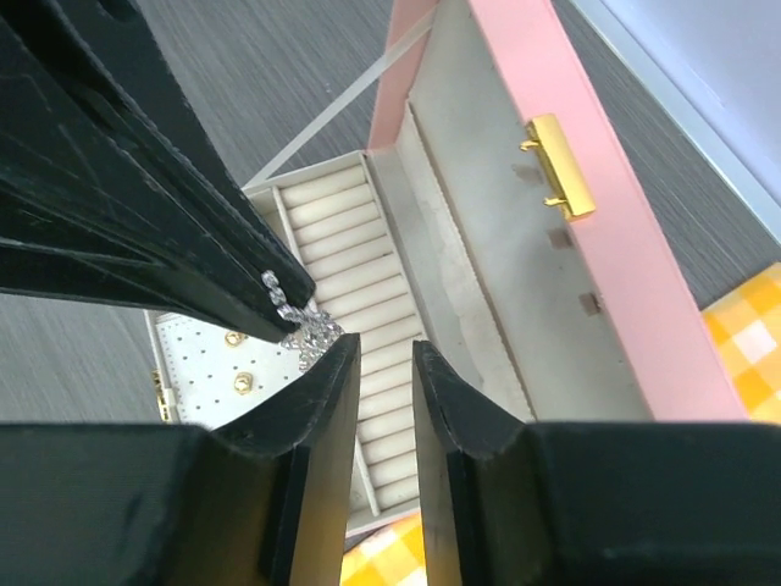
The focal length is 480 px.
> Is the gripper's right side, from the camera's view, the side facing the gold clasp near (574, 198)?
yes
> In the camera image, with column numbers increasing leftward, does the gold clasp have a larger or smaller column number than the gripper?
smaller
